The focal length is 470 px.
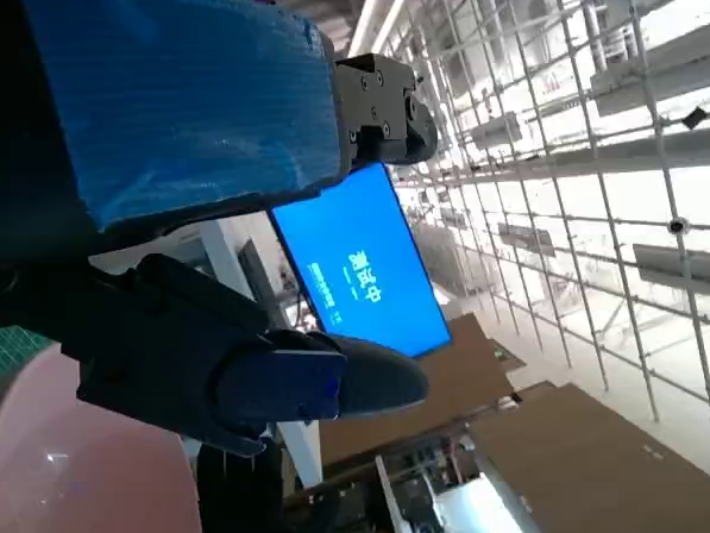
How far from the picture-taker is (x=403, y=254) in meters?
1.370

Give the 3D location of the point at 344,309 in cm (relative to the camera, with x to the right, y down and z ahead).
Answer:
(-3.1, 12.6, 135.5)

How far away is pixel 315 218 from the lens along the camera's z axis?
1.316 metres

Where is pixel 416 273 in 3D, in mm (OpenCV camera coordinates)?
(182, 19, 1382)

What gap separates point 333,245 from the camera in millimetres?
1333

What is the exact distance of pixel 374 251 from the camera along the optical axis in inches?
53.33

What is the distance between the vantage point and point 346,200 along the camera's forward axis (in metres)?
1.324

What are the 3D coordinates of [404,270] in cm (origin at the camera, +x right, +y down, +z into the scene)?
(14.7, 1.2, 137.5)

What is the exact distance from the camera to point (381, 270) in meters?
1.364

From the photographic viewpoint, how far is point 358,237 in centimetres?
134.2

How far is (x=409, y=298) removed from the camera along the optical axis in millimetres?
1383

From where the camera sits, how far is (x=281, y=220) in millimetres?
1305
